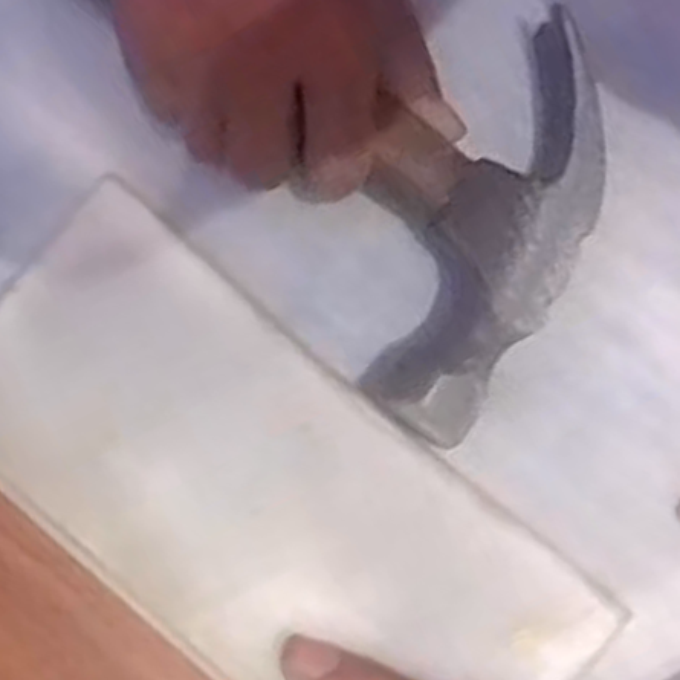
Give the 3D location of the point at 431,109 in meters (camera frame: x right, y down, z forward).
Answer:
(0.031, -0.080, 0.412)

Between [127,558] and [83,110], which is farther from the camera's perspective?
[83,110]

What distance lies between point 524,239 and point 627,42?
0.10 meters

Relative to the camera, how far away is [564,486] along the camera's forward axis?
0.42m

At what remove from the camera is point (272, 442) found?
40.9 cm

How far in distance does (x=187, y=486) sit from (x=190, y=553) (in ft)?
0.07

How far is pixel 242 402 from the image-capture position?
1.339 ft

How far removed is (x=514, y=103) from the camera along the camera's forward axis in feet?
1.47

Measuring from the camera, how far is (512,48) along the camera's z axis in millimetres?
451

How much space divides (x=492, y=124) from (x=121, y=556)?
206 mm

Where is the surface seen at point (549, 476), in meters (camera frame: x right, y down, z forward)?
(0.072, 0.046, 0.421)

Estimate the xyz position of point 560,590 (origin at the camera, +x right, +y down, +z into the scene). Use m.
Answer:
(0.072, 0.082, 0.407)

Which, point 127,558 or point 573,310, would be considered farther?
point 573,310

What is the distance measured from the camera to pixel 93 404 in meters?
0.40

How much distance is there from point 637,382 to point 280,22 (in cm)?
18.0

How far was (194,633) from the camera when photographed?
394mm

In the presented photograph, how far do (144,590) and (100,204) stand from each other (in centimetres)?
13.3

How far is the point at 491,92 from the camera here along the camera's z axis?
450 millimetres

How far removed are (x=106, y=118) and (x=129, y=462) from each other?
0.419 feet

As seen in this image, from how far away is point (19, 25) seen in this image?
1.439 feet
